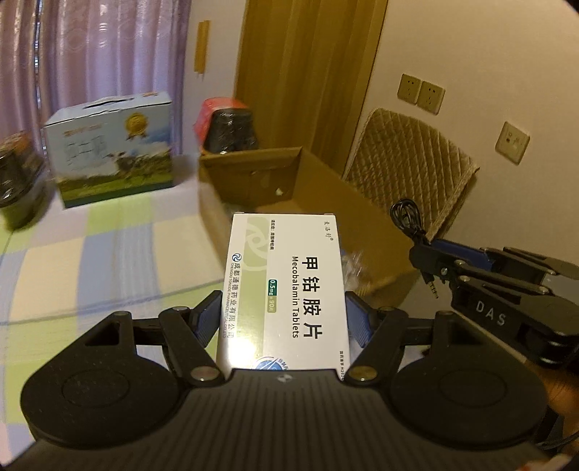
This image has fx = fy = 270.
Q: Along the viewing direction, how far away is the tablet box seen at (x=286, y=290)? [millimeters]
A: Depth: 148 mm.
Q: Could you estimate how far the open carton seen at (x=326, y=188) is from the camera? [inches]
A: Around 19.3 in.
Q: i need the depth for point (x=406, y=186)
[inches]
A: The depth is 30.3 in.
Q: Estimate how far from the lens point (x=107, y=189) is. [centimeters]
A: That's 49.3 cm.
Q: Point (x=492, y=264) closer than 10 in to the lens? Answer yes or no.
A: Yes
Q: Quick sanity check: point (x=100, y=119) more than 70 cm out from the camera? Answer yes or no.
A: No
